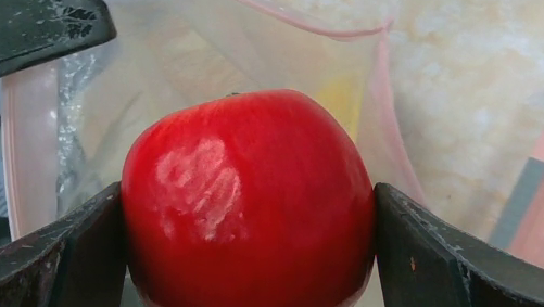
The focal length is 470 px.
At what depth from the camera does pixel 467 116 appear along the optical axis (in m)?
0.392

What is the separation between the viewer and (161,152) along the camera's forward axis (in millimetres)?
117

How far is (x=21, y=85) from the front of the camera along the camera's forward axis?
142mm

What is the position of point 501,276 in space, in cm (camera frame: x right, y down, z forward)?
(3.9, 2.1, 8.0)

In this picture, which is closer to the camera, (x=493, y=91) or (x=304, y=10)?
(x=493, y=91)

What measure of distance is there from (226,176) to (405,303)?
0.177 ft

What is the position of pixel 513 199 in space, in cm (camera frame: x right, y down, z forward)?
(14.3, 2.7, 27.9)

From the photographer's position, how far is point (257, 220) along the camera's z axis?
0.108 metres

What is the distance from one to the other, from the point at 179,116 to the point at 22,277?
2.31 inches

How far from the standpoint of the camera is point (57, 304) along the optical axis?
0.087 meters

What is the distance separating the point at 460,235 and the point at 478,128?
310 millimetres

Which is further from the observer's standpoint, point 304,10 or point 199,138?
point 304,10

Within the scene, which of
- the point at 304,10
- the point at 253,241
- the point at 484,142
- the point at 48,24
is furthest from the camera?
the point at 304,10

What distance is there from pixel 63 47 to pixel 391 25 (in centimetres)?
34.3

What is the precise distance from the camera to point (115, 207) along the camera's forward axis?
4.84 inches

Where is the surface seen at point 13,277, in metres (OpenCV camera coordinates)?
(-0.042, 0.020, 0.076)

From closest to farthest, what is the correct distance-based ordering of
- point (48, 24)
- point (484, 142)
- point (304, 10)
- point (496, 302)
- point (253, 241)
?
point (496, 302) → point (253, 241) → point (48, 24) → point (484, 142) → point (304, 10)

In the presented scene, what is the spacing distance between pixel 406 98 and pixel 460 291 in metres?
0.352

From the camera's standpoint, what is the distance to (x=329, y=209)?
0.115 m

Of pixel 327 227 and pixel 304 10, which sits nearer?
pixel 327 227

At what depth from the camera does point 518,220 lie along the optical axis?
27.4cm

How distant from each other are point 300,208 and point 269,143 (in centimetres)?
1.7

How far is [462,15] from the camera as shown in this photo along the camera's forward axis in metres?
0.429
